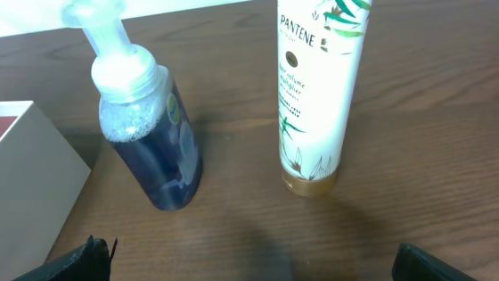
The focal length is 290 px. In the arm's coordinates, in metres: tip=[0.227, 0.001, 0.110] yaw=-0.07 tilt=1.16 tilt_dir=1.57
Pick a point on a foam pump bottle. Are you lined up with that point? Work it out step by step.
Foam pump bottle: pixel (143, 117)
Where the gripper would land if lowered straight down: below the picture
Offset right in the picture ≈ -0.075 m
Offset up in the picture ≈ 0.108 m
Picture right, in the arm's axes = (cos(yaw), sin(yaw)) = (cos(-0.07), sin(-0.07)) = (0.998, -0.070)
Picture up, in the arm's axes = (-sin(yaw), cos(yaw)) = (0.070, 0.998)
Move = offset right · picture right + offset up · picture up = -0.075 · (0.998, -0.070) + 0.108 · (0.070, 0.998) = (-0.067, 0.113) m
Target = tip + move = (0.227, 0.001) + (-0.067, 0.113) = (0.160, 0.114) m
Length of the move = √((-0.067)² + 0.113²) = 0.131 m
Lined up (within 0.02 m)? 0.131 ≥ 0.02, so no
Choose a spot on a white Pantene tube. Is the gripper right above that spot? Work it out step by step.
White Pantene tube: pixel (321, 28)
Where the gripper would land if lowered straight down: below the picture
Offset right in the picture ≈ 0.038 m
Offset up in the picture ≈ 0.103 m
Picture right, in the arm's axes = (cos(yaw), sin(yaw)) = (cos(-0.07), sin(-0.07)) = (0.998, -0.070)
Picture up, in the arm's axes = (-sin(yaw), cos(yaw)) = (0.070, 0.998)
Move = offset right · picture right + offset up · picture up = 0.038 · (0.998, -0.070) + 0.103 · (0.070, 0.998) = (0.045, 0.100) m
Target = tip + move = (0.227, 0.001) + (0.045, 0.100) = (0.272, 0.101) m
Length of the move = √(0.045² + 0.100²) = 0.110 m
Lined up (within 0.02 m)? 0.110 ≥ 0.02, so no
